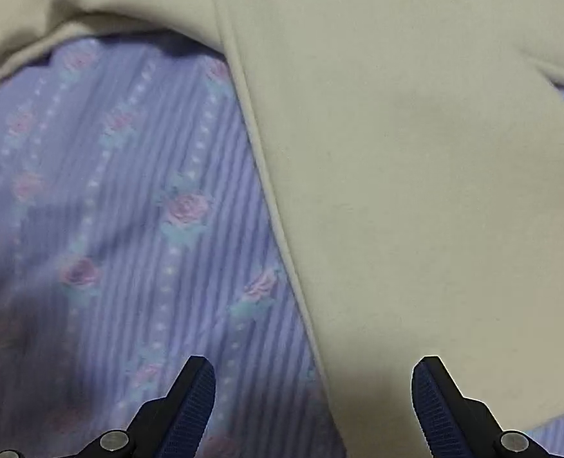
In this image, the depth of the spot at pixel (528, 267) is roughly sixteen centimetres.
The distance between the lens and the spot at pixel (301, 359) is sixteen centimetres.
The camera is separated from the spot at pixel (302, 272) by sixteen centimetres.
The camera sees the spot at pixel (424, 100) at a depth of nineteen centimetres.
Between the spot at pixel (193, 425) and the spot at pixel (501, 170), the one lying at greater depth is the spot at pixel (501, 170).
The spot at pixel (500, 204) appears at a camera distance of seventeen centimetres.
